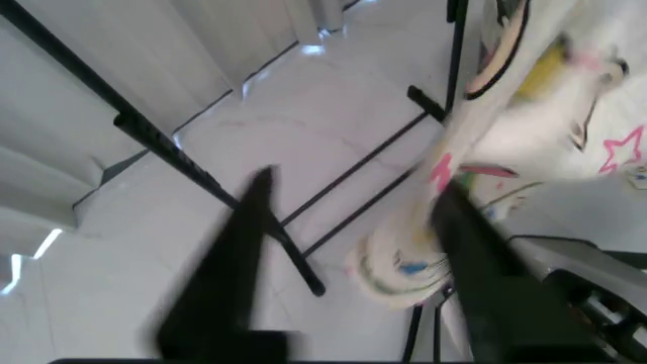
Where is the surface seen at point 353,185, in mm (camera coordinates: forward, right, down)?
(1179, 115, 5)

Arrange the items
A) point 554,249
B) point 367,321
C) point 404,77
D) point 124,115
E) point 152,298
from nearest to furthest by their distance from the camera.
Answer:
point 124,115 → point 554,249 → point 367,321 → point 152,298 → point 404,77

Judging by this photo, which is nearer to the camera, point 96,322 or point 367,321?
point 367,321

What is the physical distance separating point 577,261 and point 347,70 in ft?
3.481

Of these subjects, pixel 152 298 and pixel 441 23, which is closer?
pixel 152 298

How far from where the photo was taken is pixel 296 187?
4.027 ft

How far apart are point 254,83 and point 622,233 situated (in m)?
1.419

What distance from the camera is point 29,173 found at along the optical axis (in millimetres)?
1225

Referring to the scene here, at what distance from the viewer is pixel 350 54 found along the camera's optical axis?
1441mm

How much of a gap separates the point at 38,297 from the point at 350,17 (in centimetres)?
175.3

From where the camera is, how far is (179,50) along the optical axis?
1.250m

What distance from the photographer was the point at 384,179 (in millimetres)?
1163

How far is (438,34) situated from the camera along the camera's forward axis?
4.525 ft

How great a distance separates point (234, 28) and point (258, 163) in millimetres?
566

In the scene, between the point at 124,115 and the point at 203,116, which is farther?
the point at 203,116

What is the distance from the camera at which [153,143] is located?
53.7cm

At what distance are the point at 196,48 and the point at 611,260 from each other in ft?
4.679

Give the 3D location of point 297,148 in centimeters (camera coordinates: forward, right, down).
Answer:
(129.8, -9.2, -14.2)

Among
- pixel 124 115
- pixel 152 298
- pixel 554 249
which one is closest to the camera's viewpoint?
pixel 124 115

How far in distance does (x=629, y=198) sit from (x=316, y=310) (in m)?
0.984

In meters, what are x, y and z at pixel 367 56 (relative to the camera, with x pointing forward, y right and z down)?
(1.418, 0.201, -0.555)

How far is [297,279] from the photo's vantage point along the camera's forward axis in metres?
1.081

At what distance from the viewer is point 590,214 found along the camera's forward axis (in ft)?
3.144
